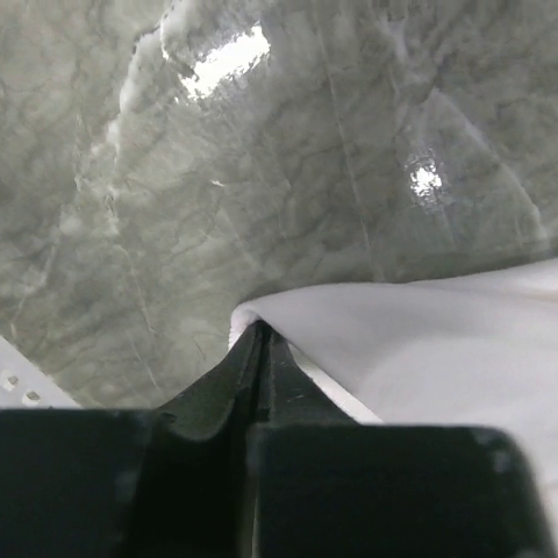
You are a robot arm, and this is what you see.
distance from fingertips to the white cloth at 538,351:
0.084 metres
